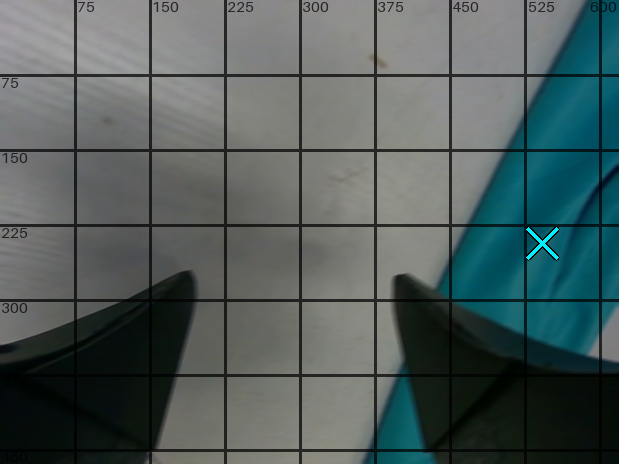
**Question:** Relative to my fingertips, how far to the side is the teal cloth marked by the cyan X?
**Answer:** Right: 15.3 centimetres.

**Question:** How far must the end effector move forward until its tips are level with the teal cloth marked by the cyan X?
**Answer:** 7.0 centimetres.

